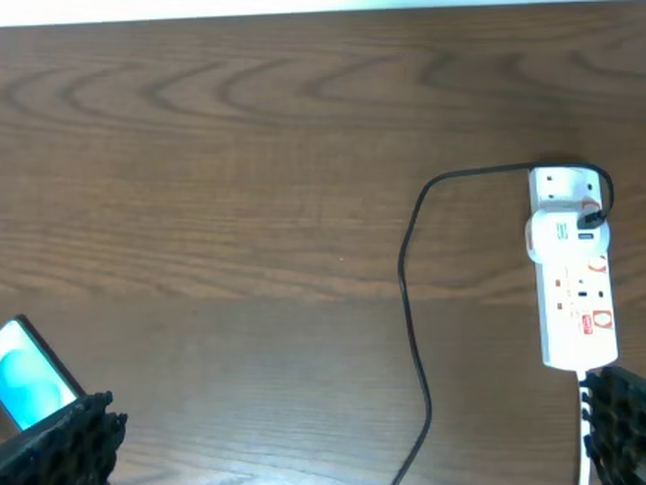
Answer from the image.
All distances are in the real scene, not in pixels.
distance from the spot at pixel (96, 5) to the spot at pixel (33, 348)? 0.415 m
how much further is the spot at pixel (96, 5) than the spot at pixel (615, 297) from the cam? It's 0.122 m farther away.
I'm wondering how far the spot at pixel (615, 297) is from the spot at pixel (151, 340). About 0.485 m, straight-line.
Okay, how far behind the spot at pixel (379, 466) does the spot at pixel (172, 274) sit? Depth difference is 0.070 m.
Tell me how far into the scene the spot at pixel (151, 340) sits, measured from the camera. Somewhere near 0.523 m.
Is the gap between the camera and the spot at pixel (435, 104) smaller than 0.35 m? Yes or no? no
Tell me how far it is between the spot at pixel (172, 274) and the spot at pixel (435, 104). They're about 0.351 m apart.
